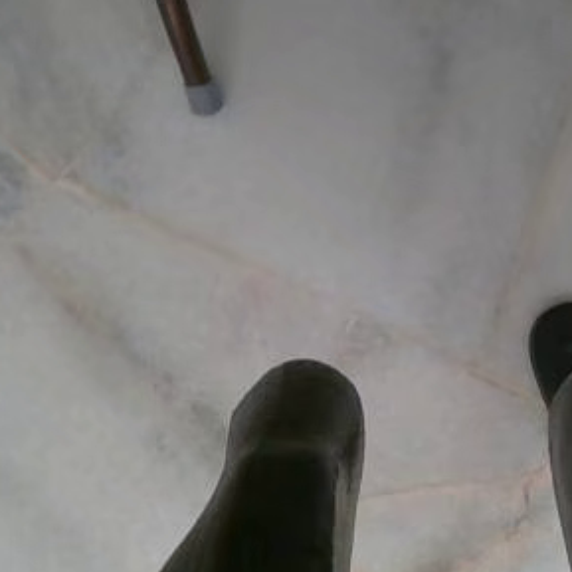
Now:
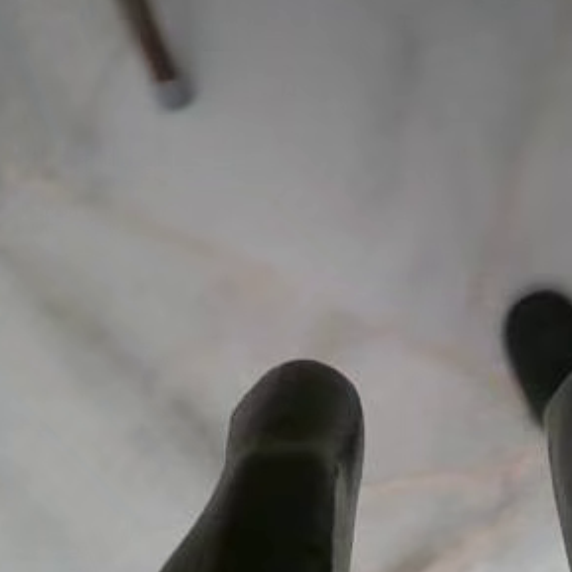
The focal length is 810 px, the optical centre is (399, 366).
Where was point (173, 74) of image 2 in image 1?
[206, 78]
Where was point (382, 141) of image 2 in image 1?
[412, 151]
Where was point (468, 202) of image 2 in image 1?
[495, 214]
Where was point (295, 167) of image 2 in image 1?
[324, 174]
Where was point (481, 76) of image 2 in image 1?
[512, 90]
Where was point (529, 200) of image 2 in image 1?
[556, 214]
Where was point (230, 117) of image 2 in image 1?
[260, 123]
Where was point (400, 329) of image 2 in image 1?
[424, 339]
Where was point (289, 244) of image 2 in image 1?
[315, 251]
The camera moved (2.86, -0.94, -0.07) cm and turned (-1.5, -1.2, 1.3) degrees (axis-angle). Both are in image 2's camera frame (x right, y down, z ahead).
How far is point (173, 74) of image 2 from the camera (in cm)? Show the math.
Match in image 1: (206, 78)
Lens distortion: small
With the camera's turn undone = (206, 78) rotated by (1.5, 1.2, -1.3) degrees = (215, 60)
Disparity in x = 215 - 173 = 42 px
Pixels from centre = 215 - 399 = -184 px
Depth = (focal length * move right - pixels from centre * move ahead) / disparity = (810 * 2.86 - (-184) * (-0.07)) / 42 = (2316.6 - 12.88) / 42 = 2303.72 / 42 = 54.9 cm
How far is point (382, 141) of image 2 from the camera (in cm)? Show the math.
Match in image 1: (412, 151)
Lens distortion: small
With the camera's turn undone = (412, 151) rotated by (1.5, 1.2, -1.3) degrees = (424, 128)
Disparity in x = 424 - 382 = 42 px
Pixels from centre = 424 - 399 = 25 px
Depth = (focal length * move right - pixels from centre * move ahead) / disparity = (810 * 2.86 - 25 * (-0.07)) / 42 = (2316.6 - (-1.75)) / 42 = 2318.35 / 42 = 55.2 cm
